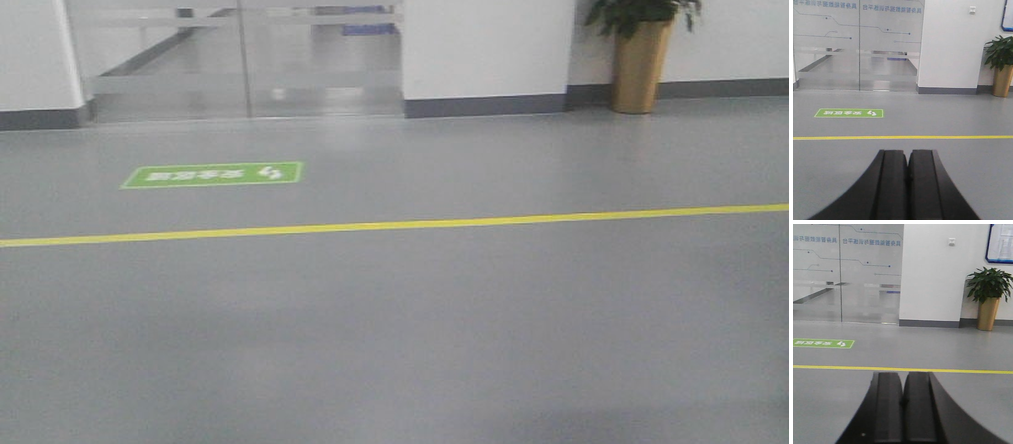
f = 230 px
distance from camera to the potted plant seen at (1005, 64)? 3.4 metres.
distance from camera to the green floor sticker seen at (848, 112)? 2.7 metres.
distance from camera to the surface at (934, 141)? 2.1 metres.
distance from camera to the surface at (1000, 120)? 2.7 metres.
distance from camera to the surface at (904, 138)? 2.1 metres.
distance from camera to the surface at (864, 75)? 3.4 metres.
